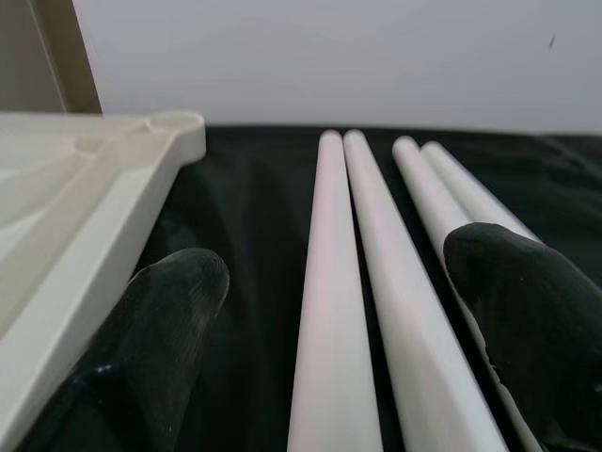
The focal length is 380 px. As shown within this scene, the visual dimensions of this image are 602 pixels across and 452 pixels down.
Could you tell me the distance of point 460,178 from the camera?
360 millimetres

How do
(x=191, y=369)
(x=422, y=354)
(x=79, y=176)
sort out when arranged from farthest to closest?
(x=79, y=176) > (x=422, y=354) > (x=191, y=369)

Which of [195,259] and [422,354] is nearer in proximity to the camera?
[195,259]

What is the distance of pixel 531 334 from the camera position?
0.215ft

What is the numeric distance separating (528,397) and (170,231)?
317 millimetres

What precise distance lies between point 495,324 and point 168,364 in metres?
0.064

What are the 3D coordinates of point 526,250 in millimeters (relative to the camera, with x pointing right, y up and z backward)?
(46, -6, -78)

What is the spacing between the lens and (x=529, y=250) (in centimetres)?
7.9

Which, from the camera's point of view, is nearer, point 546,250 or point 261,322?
point 546,250

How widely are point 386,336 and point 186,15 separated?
15.58 inches

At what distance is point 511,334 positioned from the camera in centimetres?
7.1

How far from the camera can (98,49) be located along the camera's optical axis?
0.426m

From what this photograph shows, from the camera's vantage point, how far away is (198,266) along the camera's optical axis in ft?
0.277

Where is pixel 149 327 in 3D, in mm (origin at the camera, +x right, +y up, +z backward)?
(-27, -19, -67)

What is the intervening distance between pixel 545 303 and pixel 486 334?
0.022m

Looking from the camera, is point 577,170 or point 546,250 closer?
point 546,250

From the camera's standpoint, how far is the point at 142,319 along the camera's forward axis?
6.6cm

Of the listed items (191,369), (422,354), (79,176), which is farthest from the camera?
(79,176)

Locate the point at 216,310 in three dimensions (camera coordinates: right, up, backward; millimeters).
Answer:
(-20, -21, -89)

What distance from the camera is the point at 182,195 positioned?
1.056 feet

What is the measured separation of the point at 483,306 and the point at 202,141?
13.94 inches

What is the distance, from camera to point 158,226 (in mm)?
359

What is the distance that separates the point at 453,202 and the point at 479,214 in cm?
2.2
